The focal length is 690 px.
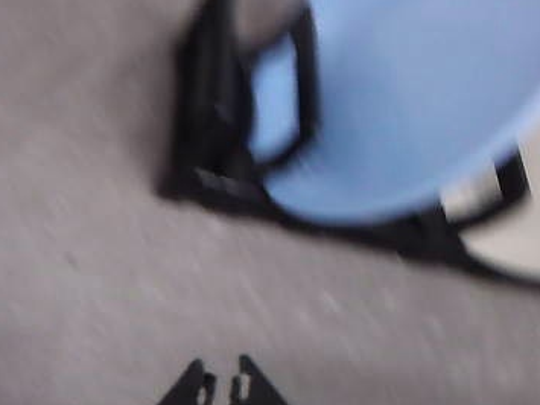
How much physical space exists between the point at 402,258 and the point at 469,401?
0.297 feet

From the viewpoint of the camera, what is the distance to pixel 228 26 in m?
0.352

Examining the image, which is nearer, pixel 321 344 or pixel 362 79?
pixel 321 344

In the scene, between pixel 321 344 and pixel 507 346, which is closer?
pixel 321 344

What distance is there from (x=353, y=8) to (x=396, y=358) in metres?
0.207

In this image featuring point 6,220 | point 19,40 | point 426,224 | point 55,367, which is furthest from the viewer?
point 426,224

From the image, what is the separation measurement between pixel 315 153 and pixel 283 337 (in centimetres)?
10.5

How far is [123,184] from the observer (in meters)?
0.366

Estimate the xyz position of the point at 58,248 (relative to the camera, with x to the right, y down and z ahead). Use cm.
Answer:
(-10.2, 2.3, 32.9)

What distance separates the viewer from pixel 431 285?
43.1 cm

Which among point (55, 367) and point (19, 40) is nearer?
point (55, 367)

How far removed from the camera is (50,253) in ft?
1.066

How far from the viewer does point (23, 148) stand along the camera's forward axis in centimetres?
34.9

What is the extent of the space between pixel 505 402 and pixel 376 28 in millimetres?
228

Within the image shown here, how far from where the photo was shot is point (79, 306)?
0.318 metres

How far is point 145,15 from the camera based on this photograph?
1.455ft

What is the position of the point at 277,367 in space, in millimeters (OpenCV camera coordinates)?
(4, 84, 350)

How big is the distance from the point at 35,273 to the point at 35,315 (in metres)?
0.021

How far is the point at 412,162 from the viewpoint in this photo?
0.341 meters

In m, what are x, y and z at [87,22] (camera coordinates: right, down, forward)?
(-0.111, -0.110, 0.417)

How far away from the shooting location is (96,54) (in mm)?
407

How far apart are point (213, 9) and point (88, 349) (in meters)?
0.189

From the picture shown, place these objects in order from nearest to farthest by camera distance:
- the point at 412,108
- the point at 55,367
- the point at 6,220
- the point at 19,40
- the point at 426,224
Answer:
the point at 55,367, the point at 6,220, the point at 412,108, the point at 19,40, the point at 426,224
